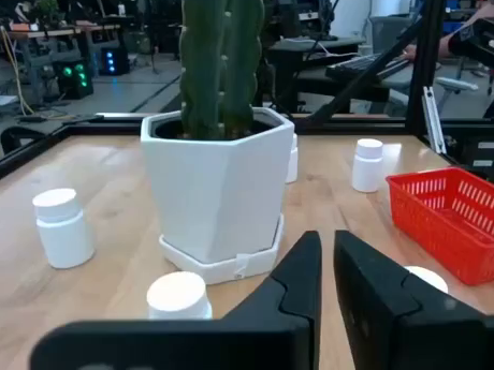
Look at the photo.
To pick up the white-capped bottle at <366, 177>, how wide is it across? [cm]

It measures about 3.9 centimetres.

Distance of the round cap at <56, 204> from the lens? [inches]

12.4 inches.

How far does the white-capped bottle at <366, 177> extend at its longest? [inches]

3.0 inches end to end.

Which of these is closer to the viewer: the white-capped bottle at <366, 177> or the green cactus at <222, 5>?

Going with the green cactus.

